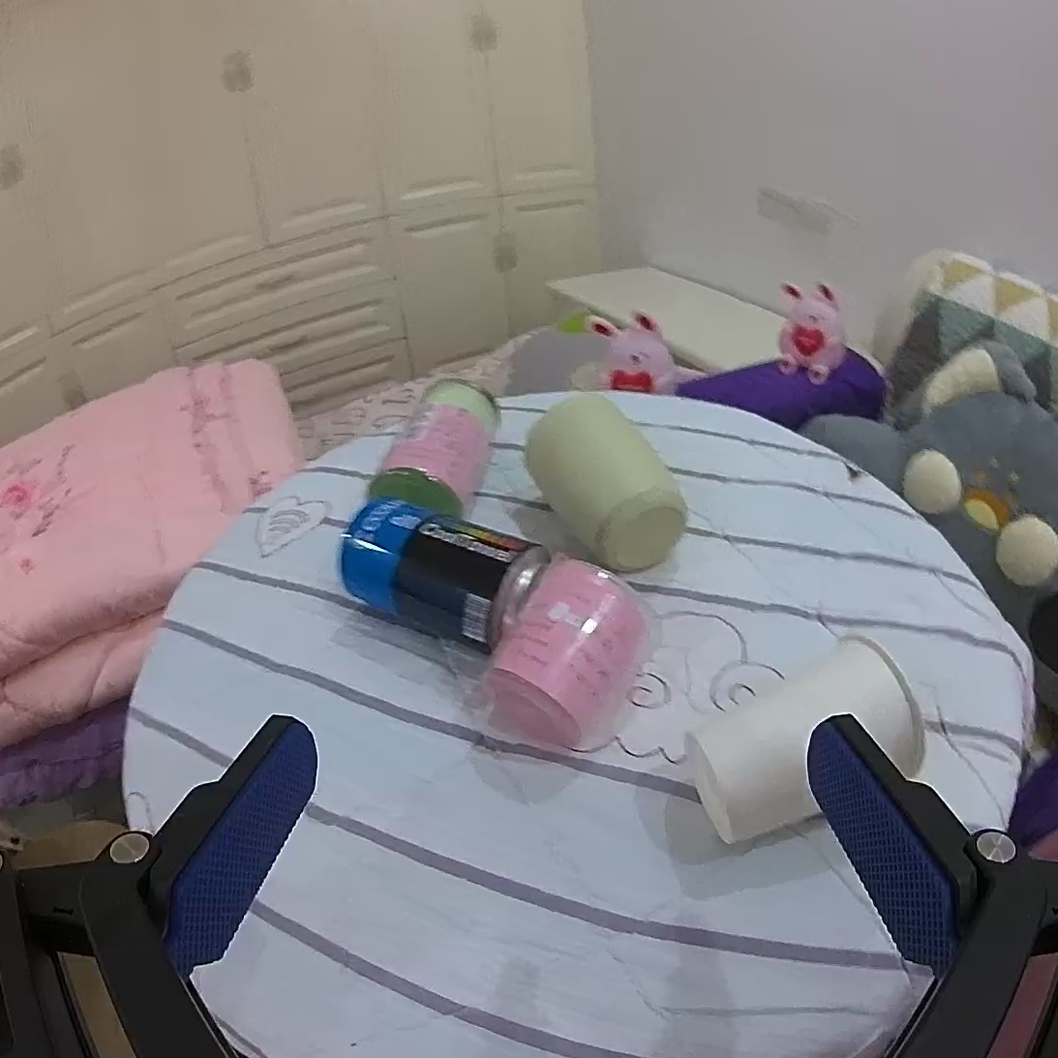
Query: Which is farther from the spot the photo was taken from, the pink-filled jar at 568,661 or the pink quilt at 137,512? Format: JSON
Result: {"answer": "pink quilt"}
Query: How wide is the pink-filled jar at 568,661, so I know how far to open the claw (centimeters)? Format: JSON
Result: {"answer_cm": 6.4}
